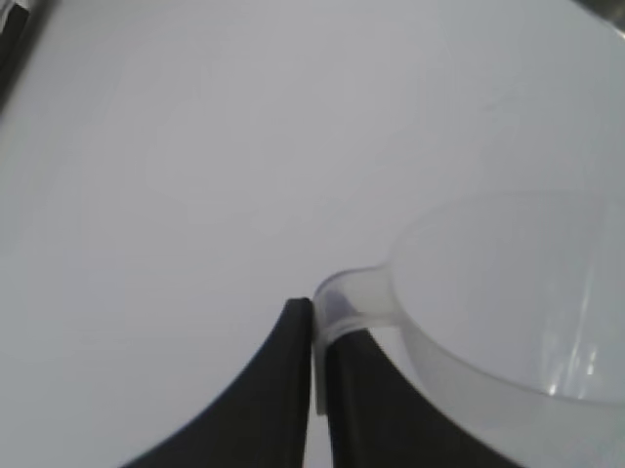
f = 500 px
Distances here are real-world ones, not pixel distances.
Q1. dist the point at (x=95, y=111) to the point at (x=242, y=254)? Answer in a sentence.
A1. Going straight from the point at (x=95, y=111) to the point at (x=242, y=254) covers 7.2 in.

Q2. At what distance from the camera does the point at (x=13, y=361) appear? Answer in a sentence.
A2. The distance from the camera to the point at (x=13, y=361) is 15.5 in.

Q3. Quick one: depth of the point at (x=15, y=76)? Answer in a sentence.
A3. The estimated depth of the point at (x=15, y=76) from the camera is 17.5 in.

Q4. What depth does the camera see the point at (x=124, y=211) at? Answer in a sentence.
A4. The range from the camera to the point at (x=124, y=211) is 15.4 in.

